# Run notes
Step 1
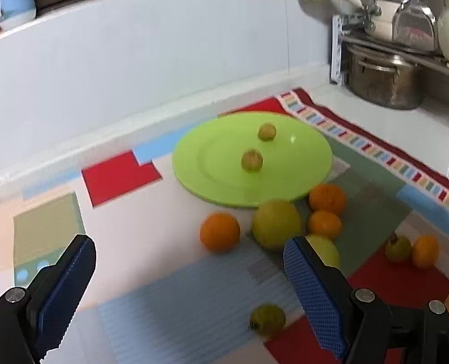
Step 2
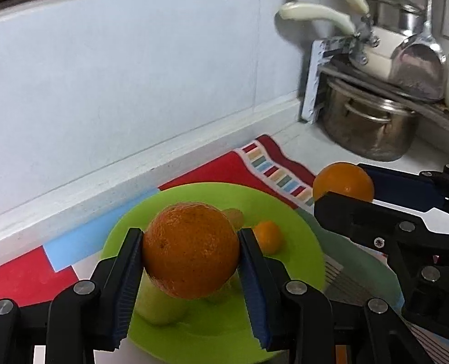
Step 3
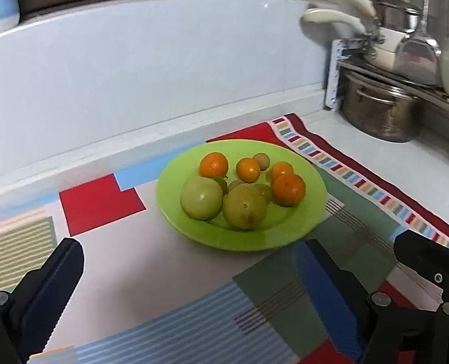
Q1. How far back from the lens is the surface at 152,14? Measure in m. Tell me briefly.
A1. Somewhere near 0.316 m.

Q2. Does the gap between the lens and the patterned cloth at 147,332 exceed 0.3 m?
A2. nope

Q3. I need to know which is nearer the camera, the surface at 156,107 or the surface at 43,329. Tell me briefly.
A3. the surface at 43,329

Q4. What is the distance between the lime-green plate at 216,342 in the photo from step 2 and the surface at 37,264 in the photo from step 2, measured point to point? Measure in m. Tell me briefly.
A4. Somewhere around 0.199 m.

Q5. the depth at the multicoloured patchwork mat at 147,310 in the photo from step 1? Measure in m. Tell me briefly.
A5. Estimated at 0.230 m.

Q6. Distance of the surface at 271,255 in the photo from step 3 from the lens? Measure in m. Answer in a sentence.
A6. The depth is 0.295 m.

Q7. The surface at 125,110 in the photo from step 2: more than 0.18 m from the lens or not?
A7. yep

